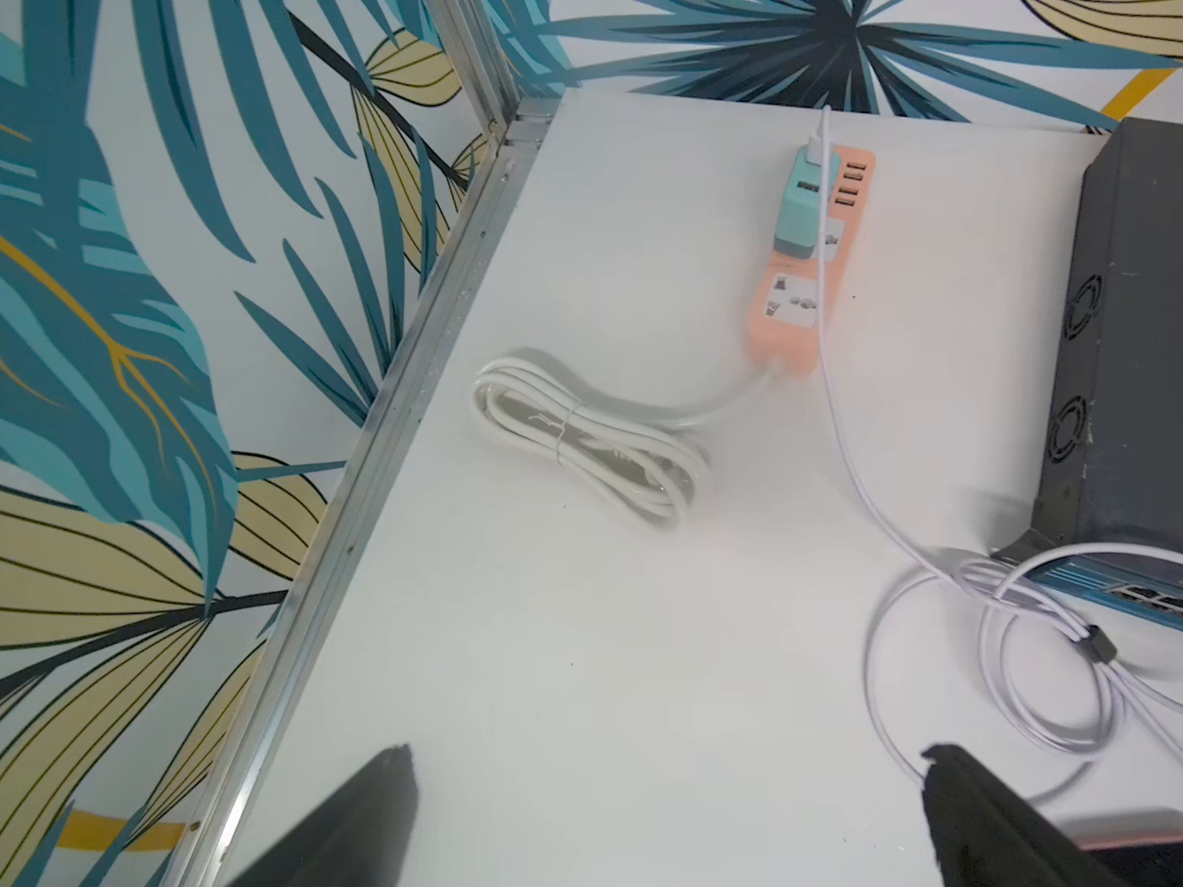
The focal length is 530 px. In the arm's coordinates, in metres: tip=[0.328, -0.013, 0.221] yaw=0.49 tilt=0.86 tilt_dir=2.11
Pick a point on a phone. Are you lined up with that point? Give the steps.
Phone: pixel (1179, 868)
Spot straight below the gripper: (692, 723)
Error right in the image ≈ 0.220 m
Error up in the image ≈ -0.057 m
Image right, in the arm's axes = (cos(yaw), sin(yaw)) = (cos(0.49), sin(0.49)) = (0.882, 0.471)
Image up, in the arm's axes = (-sin(yaw), cos(yaw)) = (-0.471, 0.882)
Move = error right · image right + error up · image up = 0.220 · (0.882, 0.471) + (-0.057) · (-0.471, 0.882) = (0.221, 0.053) m
New position = tip + move = (0.328, -0.013) + (0.221, 0.053) = (0.549, 0.040) m
Length of the move = √(0.221² + 0.053²) = 0.227 m
Lined up (within 0.02 m)? 0.227 ≥ 0.02, so no
